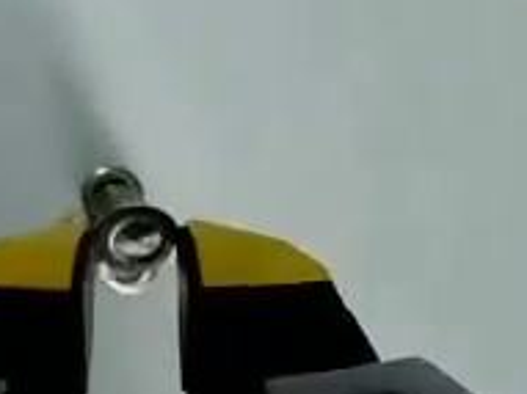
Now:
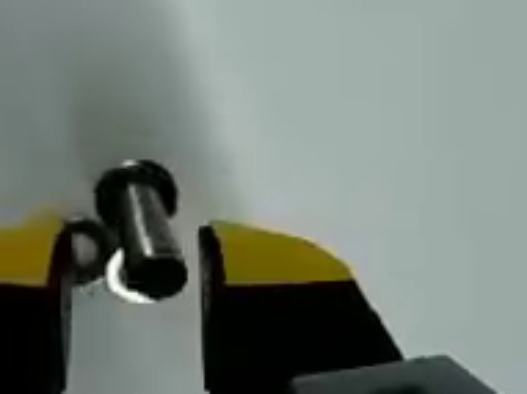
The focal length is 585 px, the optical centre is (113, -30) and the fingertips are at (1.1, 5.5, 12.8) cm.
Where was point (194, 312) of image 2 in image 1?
[170, 312]
